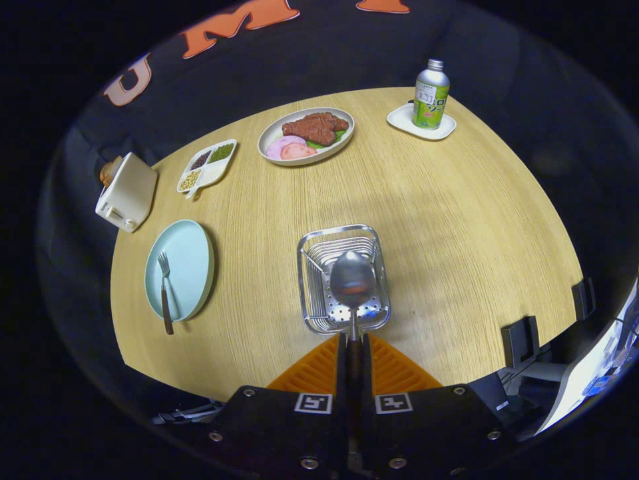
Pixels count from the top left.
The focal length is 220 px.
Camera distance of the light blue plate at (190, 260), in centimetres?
35.9 cm.
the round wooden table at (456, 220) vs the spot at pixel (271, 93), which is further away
The spot at pixel (271, 93).
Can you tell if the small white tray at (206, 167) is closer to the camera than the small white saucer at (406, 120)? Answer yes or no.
No.
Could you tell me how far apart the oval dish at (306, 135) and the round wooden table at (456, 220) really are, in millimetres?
332 mm.
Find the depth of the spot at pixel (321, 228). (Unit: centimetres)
32.6 cm.
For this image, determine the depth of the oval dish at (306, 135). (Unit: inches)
15.5 in.
